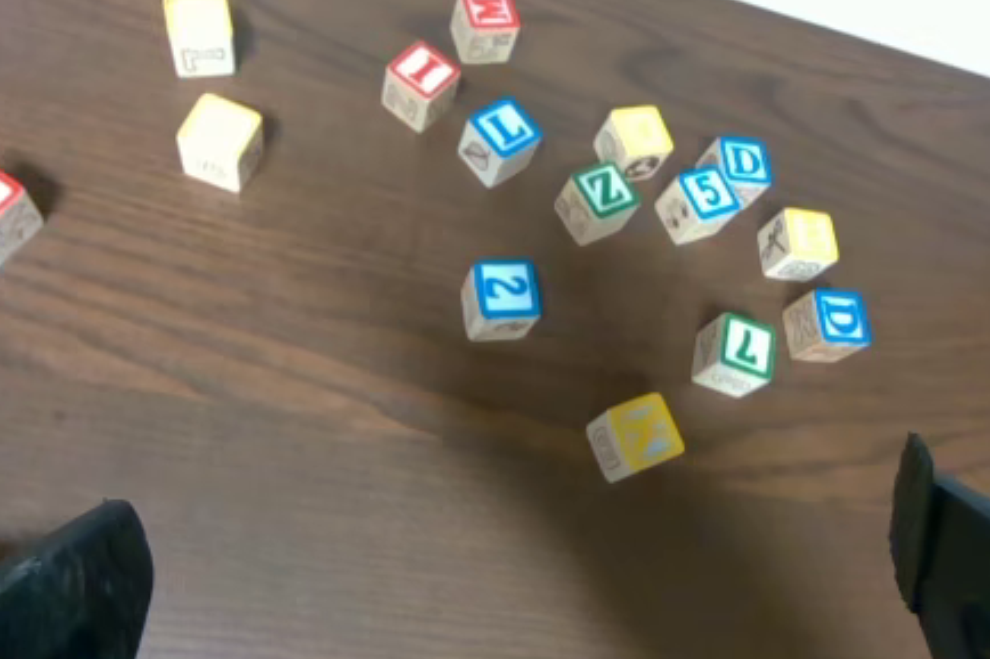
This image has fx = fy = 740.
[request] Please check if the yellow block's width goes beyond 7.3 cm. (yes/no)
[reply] no
